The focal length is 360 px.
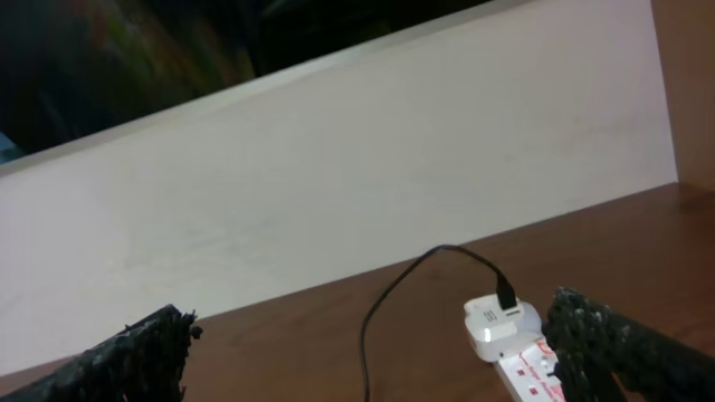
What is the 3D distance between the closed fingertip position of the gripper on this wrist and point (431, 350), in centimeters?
35.7

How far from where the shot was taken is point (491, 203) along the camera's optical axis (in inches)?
24.72

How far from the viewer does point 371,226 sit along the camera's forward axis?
635mm

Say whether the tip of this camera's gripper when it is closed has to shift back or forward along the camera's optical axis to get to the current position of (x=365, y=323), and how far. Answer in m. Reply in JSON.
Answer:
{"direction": "forward", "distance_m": 0.390}

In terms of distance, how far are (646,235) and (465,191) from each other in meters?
0.258

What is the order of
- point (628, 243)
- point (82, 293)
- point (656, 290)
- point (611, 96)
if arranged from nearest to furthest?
1. point (656, 290)
2. point (628, 243)
3. point (611, 96)
4. point (82, 293)

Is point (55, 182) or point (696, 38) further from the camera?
point (55, 182)

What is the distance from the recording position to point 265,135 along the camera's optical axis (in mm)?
593

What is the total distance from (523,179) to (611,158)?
6.05 inches

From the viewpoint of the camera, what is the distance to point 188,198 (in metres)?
0.618

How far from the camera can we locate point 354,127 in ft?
1.942

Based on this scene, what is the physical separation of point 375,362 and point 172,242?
42.5 cm

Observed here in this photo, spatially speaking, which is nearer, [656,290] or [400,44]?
[656,290]

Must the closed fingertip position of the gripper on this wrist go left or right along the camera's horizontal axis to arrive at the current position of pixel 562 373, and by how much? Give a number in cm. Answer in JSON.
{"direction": "right", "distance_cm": 5.2}

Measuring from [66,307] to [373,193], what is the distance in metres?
0.612

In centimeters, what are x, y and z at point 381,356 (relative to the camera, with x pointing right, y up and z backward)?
(3.2, -18.5, -42.5)

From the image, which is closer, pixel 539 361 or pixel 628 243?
pixel 539 361

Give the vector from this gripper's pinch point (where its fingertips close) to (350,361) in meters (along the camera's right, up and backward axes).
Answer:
(-0.004, -0.159, -0.337)

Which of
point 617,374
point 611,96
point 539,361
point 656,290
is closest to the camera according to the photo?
point 617,374

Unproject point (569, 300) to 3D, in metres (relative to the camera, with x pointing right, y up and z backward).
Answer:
(0.051, -0.024, -0.086)

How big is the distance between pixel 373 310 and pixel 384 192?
20.4 centimetres

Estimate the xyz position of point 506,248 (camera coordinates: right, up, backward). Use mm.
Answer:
(243, -78, -575)

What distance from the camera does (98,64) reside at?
0.599 metres

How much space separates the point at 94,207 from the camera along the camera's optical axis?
0.621 m

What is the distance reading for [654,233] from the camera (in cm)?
50.0

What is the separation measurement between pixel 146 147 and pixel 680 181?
0.908 meters

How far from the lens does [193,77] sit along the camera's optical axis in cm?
60.5
